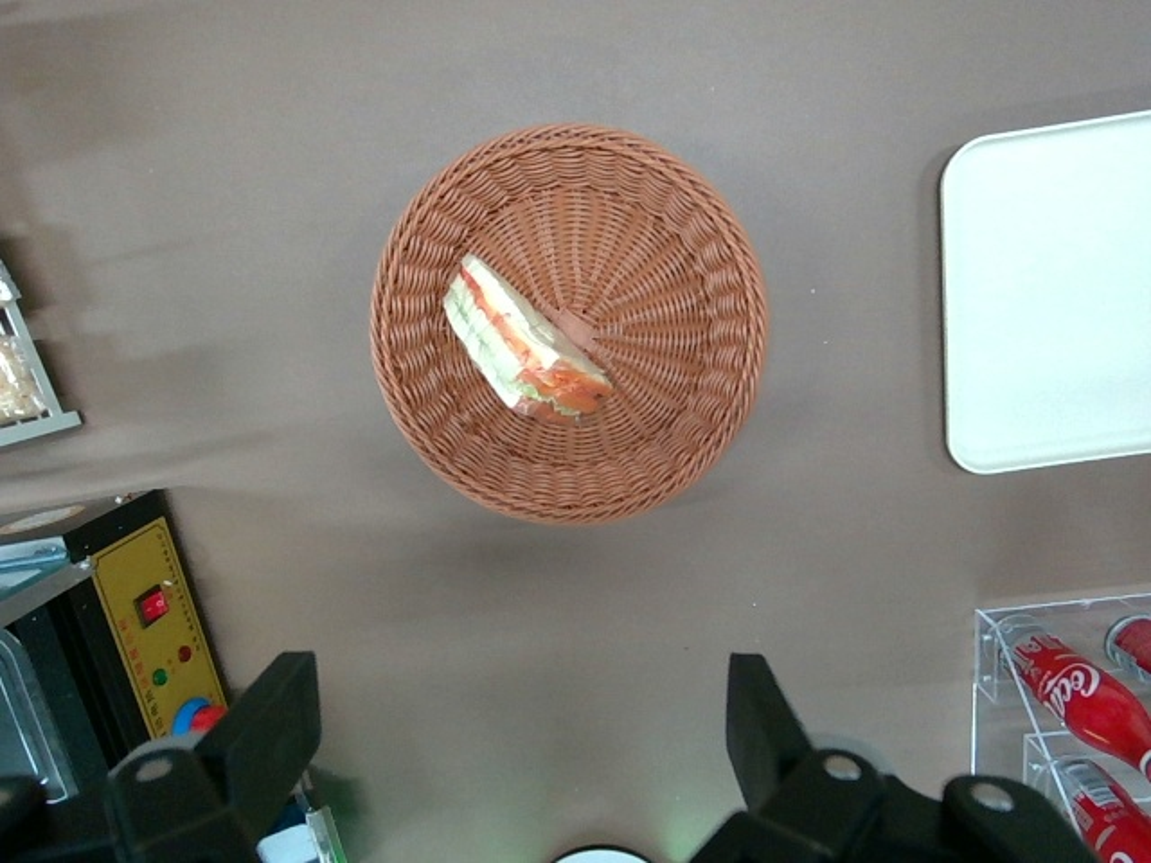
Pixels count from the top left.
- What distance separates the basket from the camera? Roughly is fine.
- 53 cm.
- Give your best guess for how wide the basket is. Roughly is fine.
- Probably around 29 cm.
